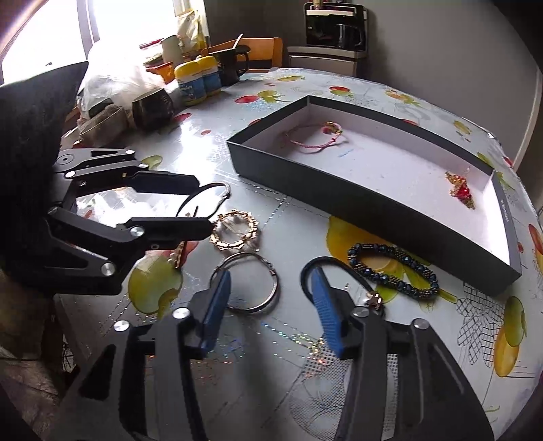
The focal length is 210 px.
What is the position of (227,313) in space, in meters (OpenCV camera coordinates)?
(-0.027, 0.060, 0.127)

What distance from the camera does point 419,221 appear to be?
114 millimetres

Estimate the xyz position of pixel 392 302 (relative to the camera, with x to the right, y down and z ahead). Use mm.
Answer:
(85, 54, 117)

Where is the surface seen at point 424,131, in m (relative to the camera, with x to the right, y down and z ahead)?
(0.197, -0.116, 0.191)

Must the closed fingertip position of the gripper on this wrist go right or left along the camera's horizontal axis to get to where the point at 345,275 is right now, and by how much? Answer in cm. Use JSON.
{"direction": "right", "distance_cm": 5.2}

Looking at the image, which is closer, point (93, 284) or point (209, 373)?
point (93, 284)

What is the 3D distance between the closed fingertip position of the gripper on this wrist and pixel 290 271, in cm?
2.0

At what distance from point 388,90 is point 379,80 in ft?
2.809

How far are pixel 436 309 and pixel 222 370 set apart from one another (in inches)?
6.03

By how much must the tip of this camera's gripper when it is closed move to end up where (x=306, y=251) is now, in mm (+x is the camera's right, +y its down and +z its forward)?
(27, -15, 22)

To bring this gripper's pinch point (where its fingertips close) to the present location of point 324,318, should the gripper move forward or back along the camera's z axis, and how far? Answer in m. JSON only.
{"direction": "back", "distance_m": 0.041}

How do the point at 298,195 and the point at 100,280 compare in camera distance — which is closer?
the point at 100,280

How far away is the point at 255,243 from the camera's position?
0.160 meters

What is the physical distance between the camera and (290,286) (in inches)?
5.33

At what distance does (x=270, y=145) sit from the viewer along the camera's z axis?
24.2cm

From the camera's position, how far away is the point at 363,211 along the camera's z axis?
0.473ft

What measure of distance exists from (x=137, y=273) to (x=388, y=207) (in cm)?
20.2

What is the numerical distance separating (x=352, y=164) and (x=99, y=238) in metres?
0.229

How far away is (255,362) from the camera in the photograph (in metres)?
0.105

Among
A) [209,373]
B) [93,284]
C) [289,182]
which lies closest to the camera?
[93,284]

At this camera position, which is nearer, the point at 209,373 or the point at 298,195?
the point at 209,373

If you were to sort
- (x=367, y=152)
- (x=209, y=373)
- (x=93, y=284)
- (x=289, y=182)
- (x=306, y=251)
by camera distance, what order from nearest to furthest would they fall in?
(x=93, y=284)
(x=209, y=373)
(x=306, y=251)
(x=289, y=182)
(x=367, y=152)

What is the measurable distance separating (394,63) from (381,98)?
977 millimetres

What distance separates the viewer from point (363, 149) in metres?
0.226

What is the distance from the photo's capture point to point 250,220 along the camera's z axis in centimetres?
17.0

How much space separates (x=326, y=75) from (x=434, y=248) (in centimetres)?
61.8

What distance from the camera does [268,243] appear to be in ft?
0.522
